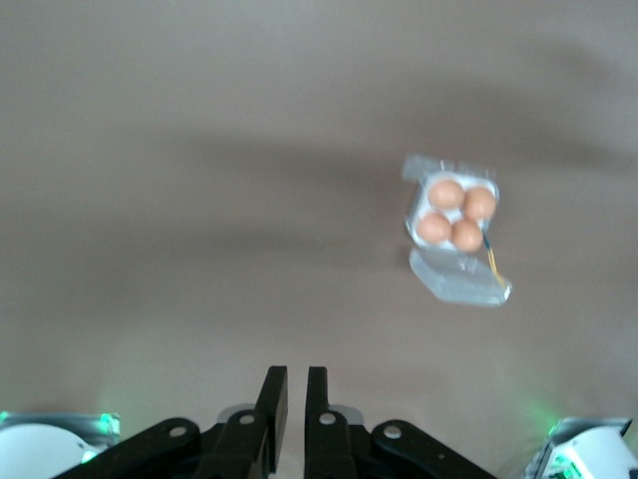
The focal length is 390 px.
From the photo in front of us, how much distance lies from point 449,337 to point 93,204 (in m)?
0.56

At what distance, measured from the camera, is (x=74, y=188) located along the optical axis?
43.8 cm

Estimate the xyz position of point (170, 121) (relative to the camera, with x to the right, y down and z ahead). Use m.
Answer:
(-0.166, -0.135, 0.423)

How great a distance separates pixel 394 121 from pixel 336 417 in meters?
0.41

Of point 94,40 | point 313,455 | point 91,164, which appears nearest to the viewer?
point 313,455

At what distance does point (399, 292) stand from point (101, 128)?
441 mm

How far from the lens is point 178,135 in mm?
431

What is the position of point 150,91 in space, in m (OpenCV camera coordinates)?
(-0.182, -0.161, 0.406)

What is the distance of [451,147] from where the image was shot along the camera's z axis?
0.49 metres

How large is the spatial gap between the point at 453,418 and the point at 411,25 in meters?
0.68

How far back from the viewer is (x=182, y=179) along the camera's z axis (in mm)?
454

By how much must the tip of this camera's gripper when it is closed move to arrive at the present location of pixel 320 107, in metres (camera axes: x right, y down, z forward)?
(0.008, -0.219, 0.279)

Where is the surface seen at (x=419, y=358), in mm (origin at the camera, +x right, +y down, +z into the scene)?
(165, 195, 654)

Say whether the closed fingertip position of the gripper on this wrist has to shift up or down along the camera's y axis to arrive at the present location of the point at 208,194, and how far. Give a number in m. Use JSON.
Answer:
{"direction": "up", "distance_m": 0.122}

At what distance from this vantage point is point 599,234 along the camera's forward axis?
0.59m

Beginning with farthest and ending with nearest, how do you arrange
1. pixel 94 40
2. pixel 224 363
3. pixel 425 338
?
1. pixel 425 338
2. pixel 224 363
3. pixel 94 40

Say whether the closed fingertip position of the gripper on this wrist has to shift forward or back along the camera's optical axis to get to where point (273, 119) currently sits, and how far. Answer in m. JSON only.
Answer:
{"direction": "forward", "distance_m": 0.276}

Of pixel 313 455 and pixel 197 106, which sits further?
pixel 197 106

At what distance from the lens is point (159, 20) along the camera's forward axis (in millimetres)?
380

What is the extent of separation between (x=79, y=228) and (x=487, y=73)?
52.1 cm

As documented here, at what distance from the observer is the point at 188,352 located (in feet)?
1.87

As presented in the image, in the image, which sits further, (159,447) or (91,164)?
(91,164)

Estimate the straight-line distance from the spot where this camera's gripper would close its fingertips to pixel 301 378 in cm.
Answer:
49.2

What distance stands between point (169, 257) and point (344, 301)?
0.25m

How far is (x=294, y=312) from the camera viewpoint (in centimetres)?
56.8

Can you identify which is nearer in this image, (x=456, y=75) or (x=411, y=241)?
(x=456, y=75)

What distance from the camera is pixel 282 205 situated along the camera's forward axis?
1.603 ft
